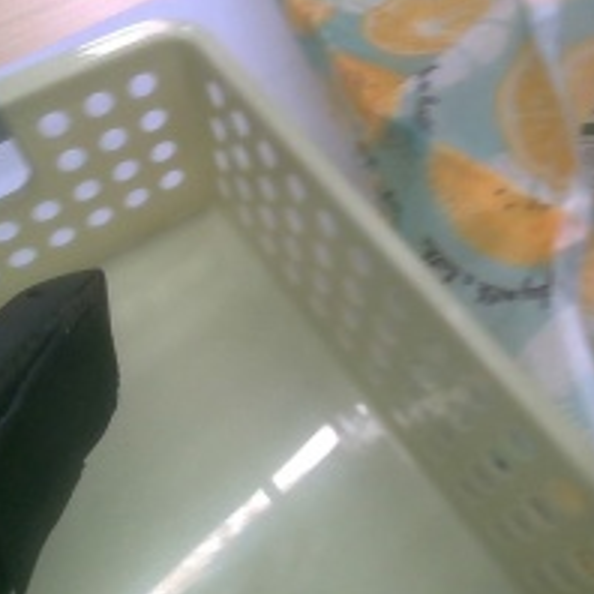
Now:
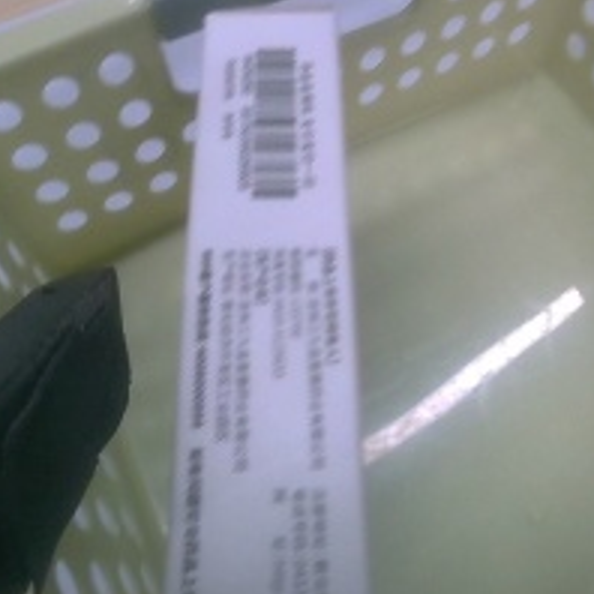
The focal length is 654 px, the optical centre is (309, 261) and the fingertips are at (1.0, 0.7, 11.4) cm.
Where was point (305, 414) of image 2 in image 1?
out of view
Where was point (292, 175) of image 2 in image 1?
out of view
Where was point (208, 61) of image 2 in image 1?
out of view
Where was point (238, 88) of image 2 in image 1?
out of view
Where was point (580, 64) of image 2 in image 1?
[231, 204]
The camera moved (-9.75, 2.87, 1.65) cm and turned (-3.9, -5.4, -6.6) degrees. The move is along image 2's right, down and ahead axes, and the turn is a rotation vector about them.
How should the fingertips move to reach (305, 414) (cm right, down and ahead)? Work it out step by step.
Same point in image 1: out of view, so can't triangulate
Estimated depth: about 9.9 cm
Right of the camera = (x - centre x) * depth / focal length = (305 - 309) * 9.9 / 654 = -0.1 cm
Down from the camera = (y - centre y) * depth / focal length = (414 - 261) * 9.9 / 654 = 2.3 cm
From the fingertips = (right, down, depth) - fingertips = (-0.1, 2.3, 9.9) - (1.0, 0.7, 11.4) = (-1.1, 1.6, -1.5) cm
Between the fingers? maybe
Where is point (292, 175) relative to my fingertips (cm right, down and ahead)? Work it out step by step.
Same point in image 1: out of view, so can't triangulate
Estimated depth: about 12.0 cm
Right of the camera = (x - centre x) * depth / focal length = (292 - 309) * 12.0 / 654 = -0.3 cm
Down from the camera = (y - centre y) * depth / focal length = (175 - 261) * 12.0 / 654 = -1.6 cm
From the fingertips = (right, down, depth) - fingertips = (-0.3, -1.6, 12.0) - (1.0, 0.7, 11.4) = (-1.3, -2.3, 0.6) cm
Between the fingers? no
